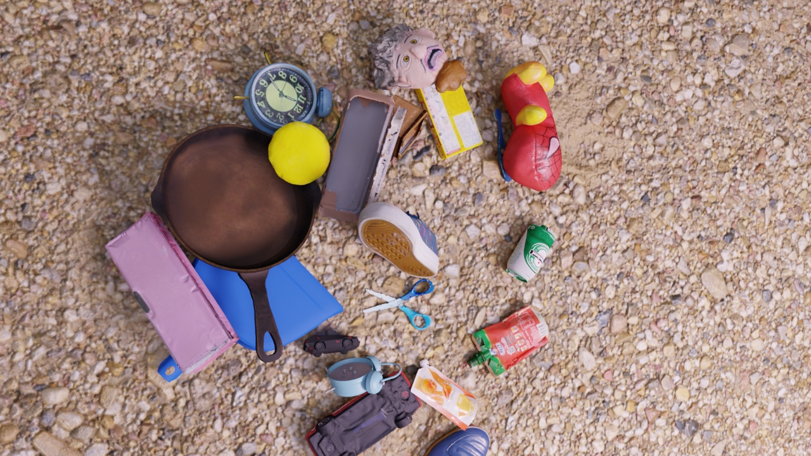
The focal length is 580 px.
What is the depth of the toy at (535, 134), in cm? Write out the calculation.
Edge pixels: (530, 61), (532, 189)
Actual size ≈ 22.0 cm
Apparent size = √((532 − 530)² + (189 − 61)²) = 128 px
Depth = focal length × actual size ÷ apparent size = 580 × 22.0 ÷ 128 = 99.7 cm
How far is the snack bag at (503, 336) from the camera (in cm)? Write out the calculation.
Edge pixels: (468, 363), (546, 323)
Actual size ≈ 15.5 cm
Apparent size = √((546 − 468)² + (363 − 323)²) = 88 px
Depth = focal length × actual size ÷ apparent size = 580 × 15.5 ÷ 88 = 102.2 cm
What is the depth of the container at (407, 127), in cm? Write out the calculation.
Edge pixels: (397, 95), (397, 159)
Actual size ≈ 10.4 cm
Apparent size = 159 − 95 = 64 px
Depth = focal length × actual size ÷ apparent size = 580 × 10.4 ÷ 64 = 94.2 cm
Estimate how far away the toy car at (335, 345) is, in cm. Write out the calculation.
Edge pixels: (303, 347), (359, 340)
Actual size ≈ 9.1 cm
Apparent size = √((359 − 303)² + (347 − 340)²) = 56 px
Depth = focal length × actual size ÷ apparent size = 580 × 9.1 ÷ 56 = 94.2 cm
